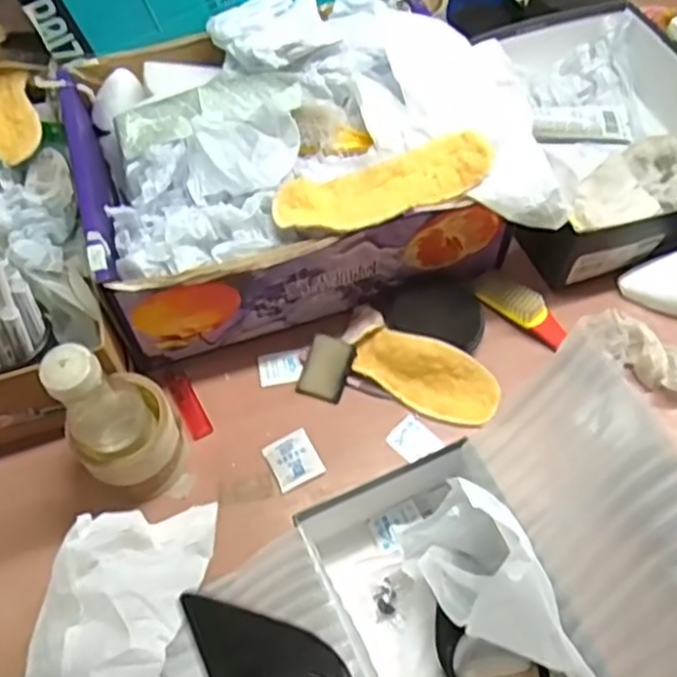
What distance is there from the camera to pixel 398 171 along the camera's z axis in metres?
0.653

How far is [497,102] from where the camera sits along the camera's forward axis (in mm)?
677

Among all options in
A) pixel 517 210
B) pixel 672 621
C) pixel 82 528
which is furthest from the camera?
pixel 517 210

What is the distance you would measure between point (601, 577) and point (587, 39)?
65.1 cm

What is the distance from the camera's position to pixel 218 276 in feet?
2.033

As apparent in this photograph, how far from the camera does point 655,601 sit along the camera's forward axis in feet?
1.448

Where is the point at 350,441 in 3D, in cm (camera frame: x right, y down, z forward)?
(1.2, 9.8, 68.8)

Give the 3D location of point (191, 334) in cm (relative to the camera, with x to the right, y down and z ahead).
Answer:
(-14.2, -0.4, 69.8)

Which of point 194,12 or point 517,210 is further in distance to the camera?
point 194,12

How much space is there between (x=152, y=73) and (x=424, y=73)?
11.24 inches

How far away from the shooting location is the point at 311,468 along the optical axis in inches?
26.39

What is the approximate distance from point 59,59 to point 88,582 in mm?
540

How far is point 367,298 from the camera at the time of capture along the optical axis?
73.3 centimetres

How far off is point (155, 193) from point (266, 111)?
12.7 centimetres

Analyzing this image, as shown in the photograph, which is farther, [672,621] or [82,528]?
[82,528]

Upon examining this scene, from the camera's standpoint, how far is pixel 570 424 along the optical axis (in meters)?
0.516

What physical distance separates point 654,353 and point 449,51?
0.349 m

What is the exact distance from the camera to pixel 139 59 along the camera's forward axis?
2.512 ft

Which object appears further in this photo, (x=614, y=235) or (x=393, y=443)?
(x=614, y=235)

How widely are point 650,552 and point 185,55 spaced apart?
0.640 m

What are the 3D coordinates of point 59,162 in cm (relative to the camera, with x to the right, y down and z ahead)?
(-28.6, -18.1, 74.3)

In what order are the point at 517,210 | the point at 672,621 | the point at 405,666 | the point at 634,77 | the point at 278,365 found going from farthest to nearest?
the point at 634,77 → the point at 278,365 → the point at 517,210 → the point at 405,666 → the point at 672,621

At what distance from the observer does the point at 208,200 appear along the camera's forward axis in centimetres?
67.4
